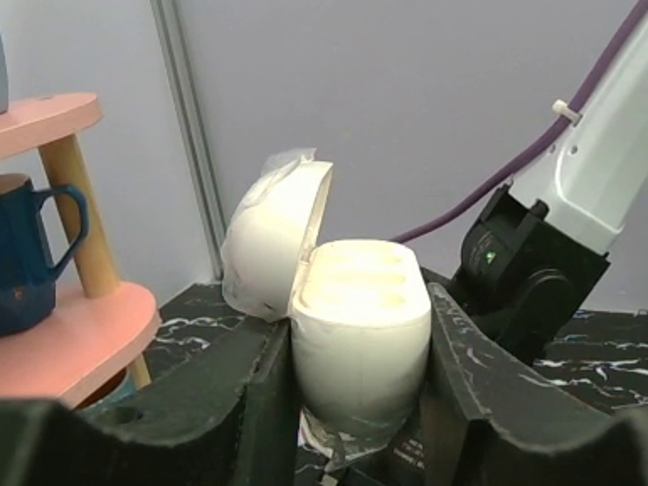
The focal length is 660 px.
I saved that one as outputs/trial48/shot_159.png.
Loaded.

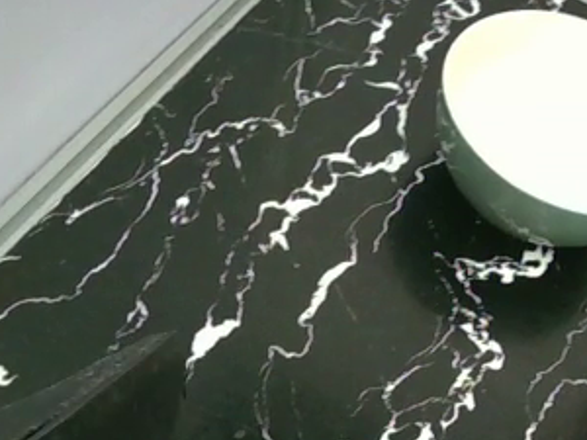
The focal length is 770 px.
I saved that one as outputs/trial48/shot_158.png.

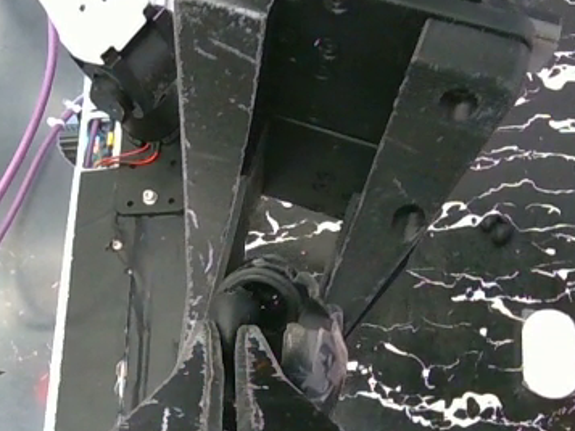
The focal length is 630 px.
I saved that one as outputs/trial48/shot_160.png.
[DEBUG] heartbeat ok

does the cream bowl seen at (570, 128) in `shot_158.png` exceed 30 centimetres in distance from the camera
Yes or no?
yes
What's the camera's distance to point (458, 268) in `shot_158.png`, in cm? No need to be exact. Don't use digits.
forty-three centimetres
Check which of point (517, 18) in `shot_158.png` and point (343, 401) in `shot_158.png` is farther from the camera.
point (517, 18) in `shot_158.png`
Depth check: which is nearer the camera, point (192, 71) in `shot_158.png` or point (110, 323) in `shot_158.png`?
point (110, 323) in `shot_158.png`
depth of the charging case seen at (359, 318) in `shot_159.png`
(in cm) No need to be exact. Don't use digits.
eleven centimetres
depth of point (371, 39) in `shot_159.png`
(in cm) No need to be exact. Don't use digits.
eighty-five centimetres
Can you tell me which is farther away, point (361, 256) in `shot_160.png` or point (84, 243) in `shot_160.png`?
point (84, 243) in `shot_160.png`
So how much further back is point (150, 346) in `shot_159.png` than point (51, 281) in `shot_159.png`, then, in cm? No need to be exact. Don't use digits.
thirty-six centimetres
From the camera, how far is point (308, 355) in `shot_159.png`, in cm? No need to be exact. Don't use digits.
ten centimetres
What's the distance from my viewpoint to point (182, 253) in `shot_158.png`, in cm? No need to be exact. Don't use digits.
forty-two centimetres
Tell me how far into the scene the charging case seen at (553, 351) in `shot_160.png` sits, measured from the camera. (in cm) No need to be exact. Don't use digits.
fifty centimetres
